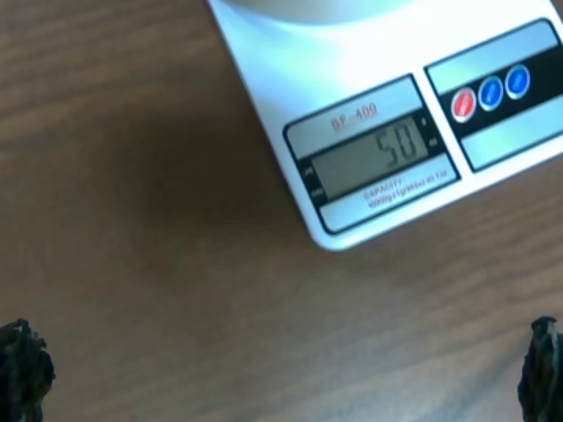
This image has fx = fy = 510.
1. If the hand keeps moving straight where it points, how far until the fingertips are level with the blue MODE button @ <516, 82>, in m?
around 0.16 m
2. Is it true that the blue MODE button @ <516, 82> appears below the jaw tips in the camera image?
no
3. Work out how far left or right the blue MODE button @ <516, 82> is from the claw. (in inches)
right: 4 in
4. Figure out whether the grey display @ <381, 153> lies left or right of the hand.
right
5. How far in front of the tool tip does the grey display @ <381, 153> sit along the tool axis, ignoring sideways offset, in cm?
around 14 cm
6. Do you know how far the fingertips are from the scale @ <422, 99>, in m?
around 0.17 m
